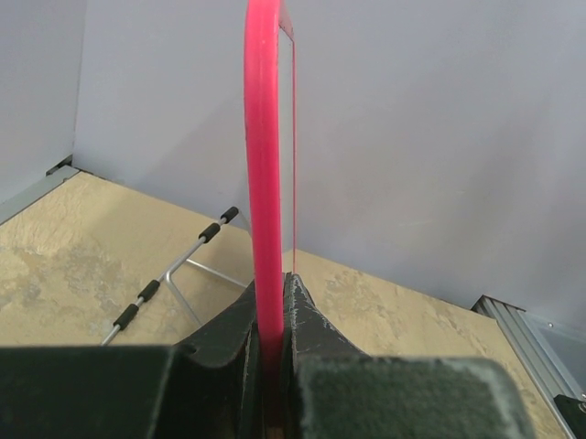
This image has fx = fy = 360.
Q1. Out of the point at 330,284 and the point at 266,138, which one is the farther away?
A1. point at 330,284

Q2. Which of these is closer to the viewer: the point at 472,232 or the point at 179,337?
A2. point at 179,337

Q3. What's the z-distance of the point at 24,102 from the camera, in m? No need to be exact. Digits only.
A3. 0.39

